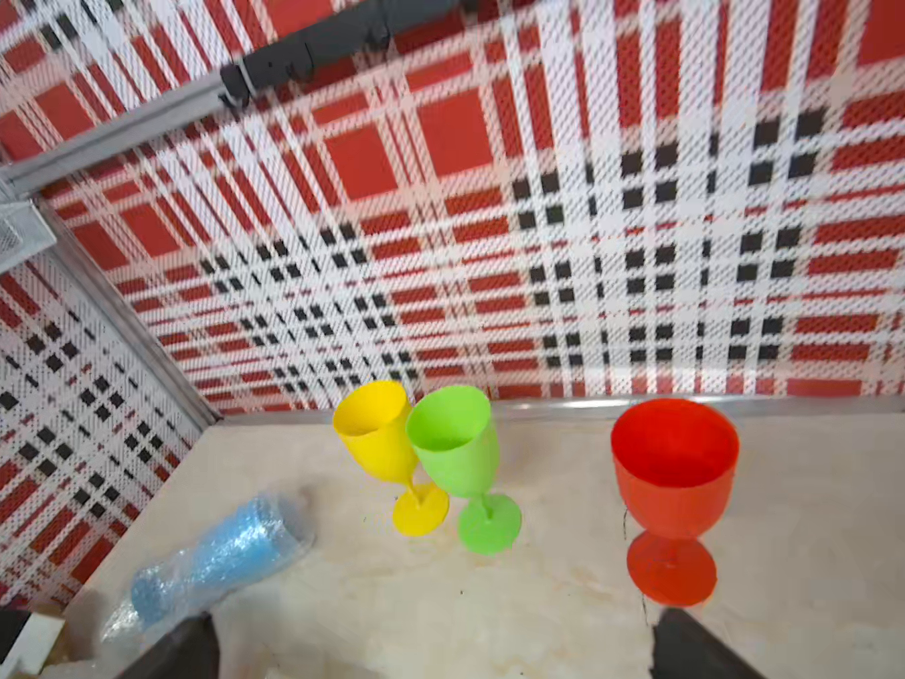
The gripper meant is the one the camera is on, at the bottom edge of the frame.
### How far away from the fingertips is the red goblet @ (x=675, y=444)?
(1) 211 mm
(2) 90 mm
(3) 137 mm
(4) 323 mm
(4) 323 mm

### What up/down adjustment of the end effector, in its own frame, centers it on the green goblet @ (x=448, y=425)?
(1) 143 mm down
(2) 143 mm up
(1) 143 mm down

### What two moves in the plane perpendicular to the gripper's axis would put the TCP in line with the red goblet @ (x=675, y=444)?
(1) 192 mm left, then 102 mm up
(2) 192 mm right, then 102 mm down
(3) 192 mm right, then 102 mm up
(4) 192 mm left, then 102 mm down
(2) 192 mm right, then 102 mm down

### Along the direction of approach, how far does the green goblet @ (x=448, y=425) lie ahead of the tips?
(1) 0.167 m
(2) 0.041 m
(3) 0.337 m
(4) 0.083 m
(3) 0.337 m

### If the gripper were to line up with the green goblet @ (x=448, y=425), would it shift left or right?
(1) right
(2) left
(1) right

